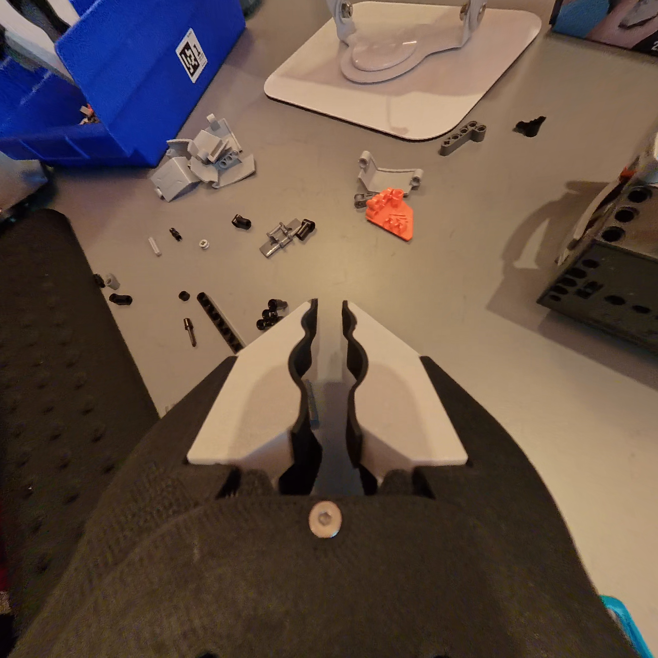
1. Depth order question: does the surface at x=289, y=366 come after the surface at x=160, y=414 going away from the camera? Write 1 for yes and 0 for no.
0
2. Depth comparison between the surface at x=397, y=168 and the surface at x=626, y=464: which is farther? Answer in a sentence.
As for the surface at x=397, y=168 and the surface at x=626, y=464, the farther away is the surface at x=397, y=168.
3. Looking at this photo, is the surface at x=516, y=325 farther from the camera than the surface at x=464, y=74? Write 1 for yes and 0 for no.
0
4. 0.2m: is the surface at x=641, y=368 farther than that from the camera? Write 1 for yes and 0 for no.
0
